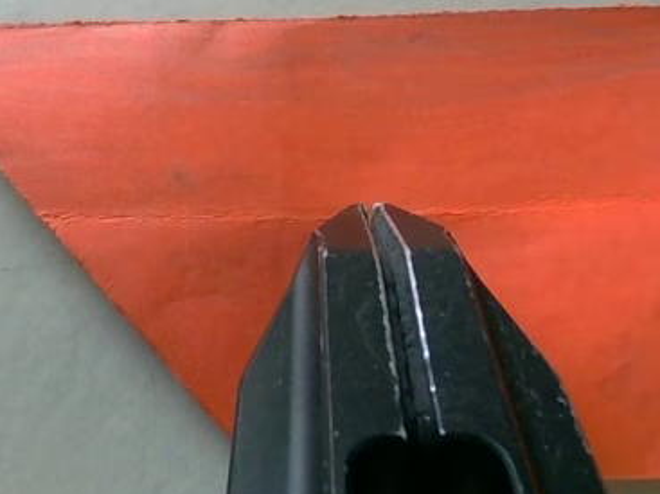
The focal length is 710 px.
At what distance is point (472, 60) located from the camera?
114 millimetres

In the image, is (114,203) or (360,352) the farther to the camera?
(114,203)

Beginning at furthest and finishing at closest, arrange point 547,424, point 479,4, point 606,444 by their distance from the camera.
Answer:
point 479,4
point 606,444
point 547,424

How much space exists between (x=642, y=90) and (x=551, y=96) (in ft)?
0.049

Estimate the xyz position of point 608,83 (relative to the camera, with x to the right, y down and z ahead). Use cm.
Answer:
(4.5, -2.6, 11.2)

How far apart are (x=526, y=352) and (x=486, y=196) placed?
0.040m

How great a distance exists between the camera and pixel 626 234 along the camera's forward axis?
0.331 ft

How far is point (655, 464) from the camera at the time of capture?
8.9 centimetres

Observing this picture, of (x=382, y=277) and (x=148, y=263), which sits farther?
(x=148, y=263)

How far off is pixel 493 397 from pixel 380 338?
0.036 ft

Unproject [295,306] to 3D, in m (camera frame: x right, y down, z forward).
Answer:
(-0.003, 0.006, 0.072)

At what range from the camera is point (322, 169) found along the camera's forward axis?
0.104m

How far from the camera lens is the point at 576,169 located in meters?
0.106

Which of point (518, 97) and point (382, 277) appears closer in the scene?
point (382, 277)

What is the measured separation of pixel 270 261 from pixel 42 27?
0.061m

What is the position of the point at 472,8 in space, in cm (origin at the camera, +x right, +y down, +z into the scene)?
(2.5, -4.1, 12.0)

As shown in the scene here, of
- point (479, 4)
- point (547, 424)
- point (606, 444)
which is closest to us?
point (547, 424)

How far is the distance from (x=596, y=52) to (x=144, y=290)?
0.081m

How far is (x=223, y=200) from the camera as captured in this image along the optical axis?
0.101 m

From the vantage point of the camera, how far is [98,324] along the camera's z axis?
9.8 cm

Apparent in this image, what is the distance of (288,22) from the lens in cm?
11.8

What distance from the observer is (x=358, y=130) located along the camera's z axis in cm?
10.7

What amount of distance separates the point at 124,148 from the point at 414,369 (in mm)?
61
